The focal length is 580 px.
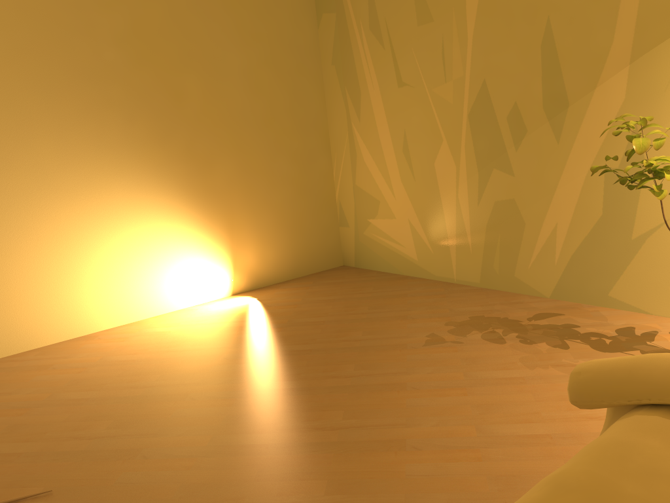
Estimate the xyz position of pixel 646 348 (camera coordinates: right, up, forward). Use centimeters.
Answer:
(113, -35, 211)

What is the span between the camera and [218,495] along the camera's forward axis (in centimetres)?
149

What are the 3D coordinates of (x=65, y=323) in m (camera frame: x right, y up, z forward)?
(-1.39, -0.37, 3.00)

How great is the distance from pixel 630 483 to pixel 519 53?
239 centimetres

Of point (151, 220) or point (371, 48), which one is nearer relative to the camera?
point (151, 220)

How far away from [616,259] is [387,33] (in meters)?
1.77

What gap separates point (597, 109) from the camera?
245 cm

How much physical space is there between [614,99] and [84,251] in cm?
261

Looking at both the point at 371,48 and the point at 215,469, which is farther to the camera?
the point at 371,48

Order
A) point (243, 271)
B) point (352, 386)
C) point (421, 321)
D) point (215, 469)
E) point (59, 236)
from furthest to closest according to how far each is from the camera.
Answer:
point (243, 271), point (59, 236), point (421, 321), point (352, 386), point (215, 469)

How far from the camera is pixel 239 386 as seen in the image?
7.10 ft

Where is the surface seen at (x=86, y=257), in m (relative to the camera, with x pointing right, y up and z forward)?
(-1.30, -0.03, 3.03)

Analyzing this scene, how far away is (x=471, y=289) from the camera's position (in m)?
3.12

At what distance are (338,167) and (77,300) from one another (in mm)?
1827

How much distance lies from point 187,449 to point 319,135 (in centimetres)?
256

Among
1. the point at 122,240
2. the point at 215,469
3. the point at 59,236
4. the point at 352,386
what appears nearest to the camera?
the point at 215,469

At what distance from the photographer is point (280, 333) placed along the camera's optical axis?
2.73 metres

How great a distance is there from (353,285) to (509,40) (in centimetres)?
158

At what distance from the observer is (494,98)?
2838 mm

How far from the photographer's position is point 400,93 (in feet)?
10.9

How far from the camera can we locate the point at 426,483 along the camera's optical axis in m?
1.44

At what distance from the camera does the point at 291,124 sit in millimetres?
3736
